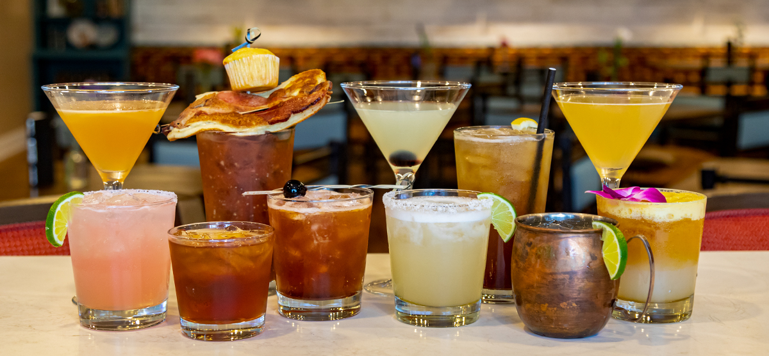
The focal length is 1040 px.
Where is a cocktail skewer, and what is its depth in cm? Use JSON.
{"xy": [332, 186], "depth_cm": 91.3}
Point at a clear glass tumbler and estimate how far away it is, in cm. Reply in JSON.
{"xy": [507, 180], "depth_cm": 92.9}
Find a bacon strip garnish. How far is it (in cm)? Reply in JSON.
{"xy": [268, 103], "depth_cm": 92.2}
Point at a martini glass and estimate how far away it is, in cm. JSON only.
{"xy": [404, 125], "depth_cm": 95.8}
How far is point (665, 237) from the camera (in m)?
0.860
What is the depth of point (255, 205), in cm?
94.3
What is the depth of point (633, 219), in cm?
86.4
